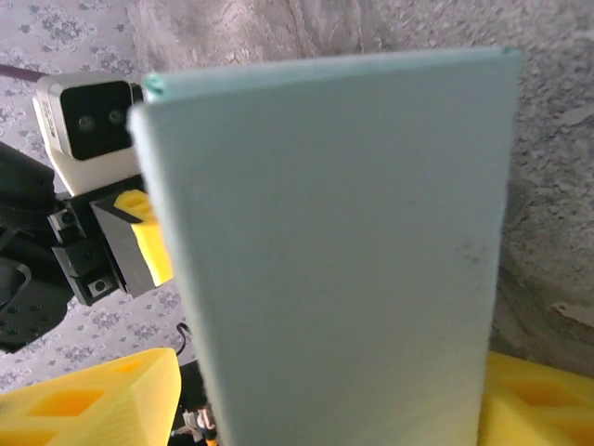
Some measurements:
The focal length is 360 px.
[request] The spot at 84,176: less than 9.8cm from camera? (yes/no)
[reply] No.
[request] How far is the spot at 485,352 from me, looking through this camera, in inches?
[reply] Around 2.4in.
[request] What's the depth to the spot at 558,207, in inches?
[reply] Around 2.8in.
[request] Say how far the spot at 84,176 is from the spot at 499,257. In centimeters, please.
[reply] Around 21.9cm.
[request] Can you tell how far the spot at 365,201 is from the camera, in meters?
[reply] Around 0.048m.
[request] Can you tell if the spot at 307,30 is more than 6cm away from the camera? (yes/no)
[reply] Yes.
